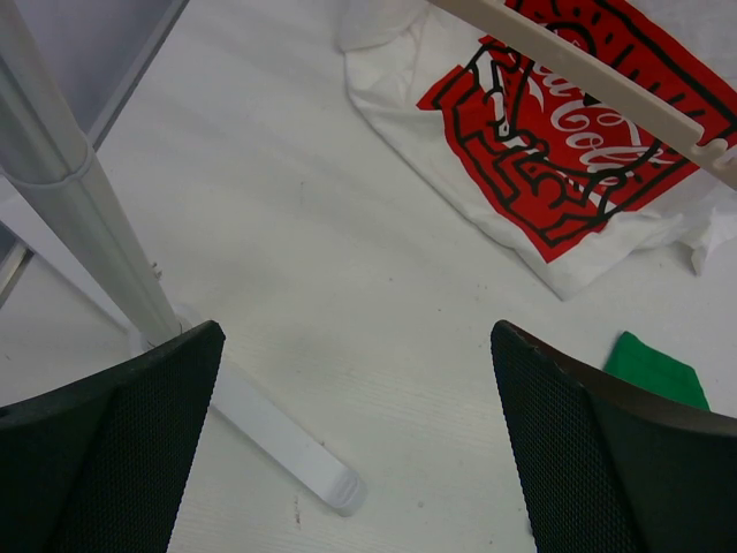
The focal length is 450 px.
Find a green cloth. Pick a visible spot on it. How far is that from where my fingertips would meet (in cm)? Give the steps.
Where the fingertips would meet: at (350, 354), depth ≈ 14.8 cm
Green cloth: at (636, 363), depth ≈ 43.8 cm
Forward = object depth - fingertip depth = 43.8 - 14.8 = 29.0 cm
Right of the fingertips ≈ 26.5 cm
Down from the fingertips ≈ 5.8 cm
Total distance = √(forward² + right² + down²) = √(29.0² + 26.5² + 5.8²) = 39.7 cm
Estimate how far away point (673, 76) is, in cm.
38.7
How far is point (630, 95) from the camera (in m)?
0.24
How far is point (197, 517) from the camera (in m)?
0.32
